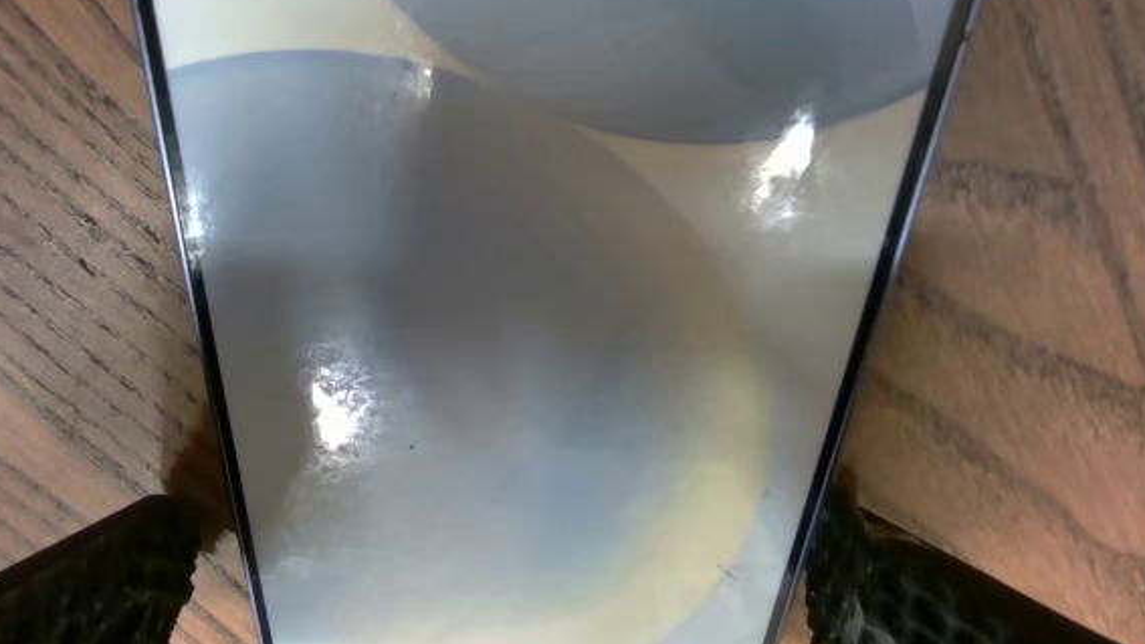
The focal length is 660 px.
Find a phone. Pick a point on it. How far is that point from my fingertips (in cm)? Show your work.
Where the fingertips would meet: pixel (502, 533), depth ≈ 9.5 cm
Phone: pixel (550, 152), depth ≈ 6.5 cm
Forward = object depth − fingertip depth = 6.5 − 9.5 = -3.0 cm
Right of the fingertips ≈ 0.5 cm
Down from the fingertips ≈ -4.8 cm
Straight-line distance = √(forward² + right² + down²) = √((-3.0)² + 0.5² + (-4.8)²) = 5.7 cm
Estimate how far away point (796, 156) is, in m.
0.065
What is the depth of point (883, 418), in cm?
8.6
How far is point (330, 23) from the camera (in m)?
0.060
